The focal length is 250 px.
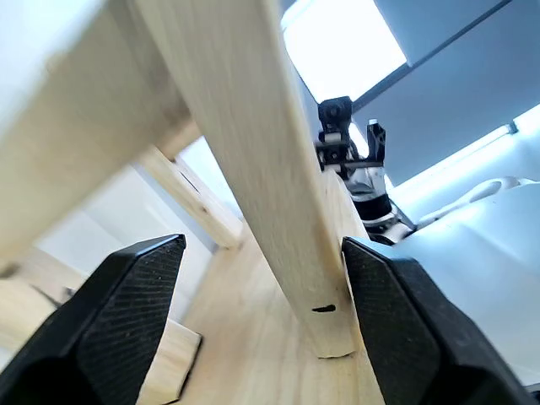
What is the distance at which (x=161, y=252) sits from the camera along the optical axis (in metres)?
0.082

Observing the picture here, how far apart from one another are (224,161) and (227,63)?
0.080ft

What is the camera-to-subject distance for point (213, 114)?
0.067 metres

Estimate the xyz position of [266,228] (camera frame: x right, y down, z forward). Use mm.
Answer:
(-1, 3, 88)

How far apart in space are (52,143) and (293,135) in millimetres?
87

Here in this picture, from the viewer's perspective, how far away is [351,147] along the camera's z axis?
1.153 ft

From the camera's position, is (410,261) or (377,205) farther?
(377,205)

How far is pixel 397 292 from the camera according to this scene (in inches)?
2.47

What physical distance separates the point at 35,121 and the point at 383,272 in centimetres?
12.1

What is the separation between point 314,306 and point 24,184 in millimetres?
129

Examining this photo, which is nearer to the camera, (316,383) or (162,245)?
(162,245)

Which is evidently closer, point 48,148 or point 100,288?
point 100,288

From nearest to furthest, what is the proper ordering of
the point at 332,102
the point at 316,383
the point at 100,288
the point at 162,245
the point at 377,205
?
the point at 100,288
the point at 162,245
the point at 316,383
the point at 332,102
the point at 377,205

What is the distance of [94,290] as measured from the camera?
60mm

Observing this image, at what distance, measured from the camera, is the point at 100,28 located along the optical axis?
7.0 cm

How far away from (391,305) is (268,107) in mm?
60

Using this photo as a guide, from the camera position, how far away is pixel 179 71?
0.063 metres

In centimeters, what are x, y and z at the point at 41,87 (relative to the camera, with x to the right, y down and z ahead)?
(-7.3, -4.3, 8.1)

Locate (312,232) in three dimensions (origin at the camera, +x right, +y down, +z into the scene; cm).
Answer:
(1.4, 0.4, 8.4)

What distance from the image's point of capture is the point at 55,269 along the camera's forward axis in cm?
14.6

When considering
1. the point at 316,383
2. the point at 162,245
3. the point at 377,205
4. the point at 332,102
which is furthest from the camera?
the point at 377,205

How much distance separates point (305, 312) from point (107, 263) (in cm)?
7.2

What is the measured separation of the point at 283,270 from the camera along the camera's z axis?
91 mm
